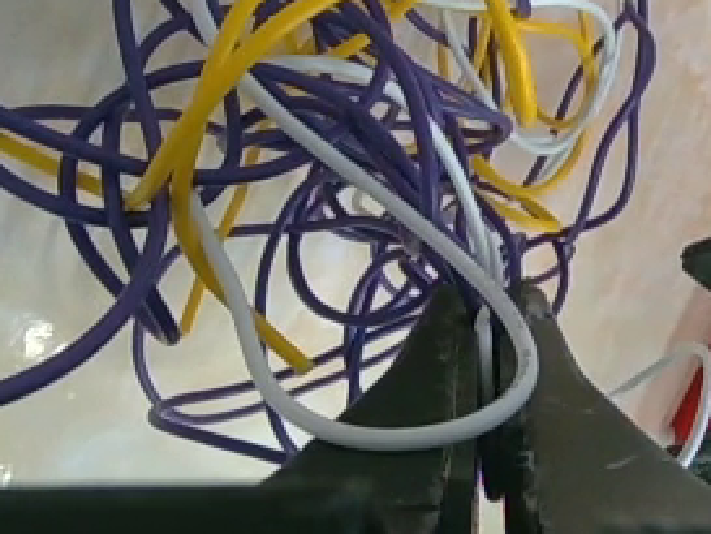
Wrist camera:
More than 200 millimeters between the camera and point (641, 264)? Yep
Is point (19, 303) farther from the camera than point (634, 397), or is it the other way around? Point (634, 397)
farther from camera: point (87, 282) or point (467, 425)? Point (87, 282)
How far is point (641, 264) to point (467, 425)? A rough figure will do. About 372 millimeters
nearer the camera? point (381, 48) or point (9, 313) Point (381, 48)
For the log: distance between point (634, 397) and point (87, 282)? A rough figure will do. About 407 millimeters
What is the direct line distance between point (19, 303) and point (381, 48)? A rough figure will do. About 83 millimeters
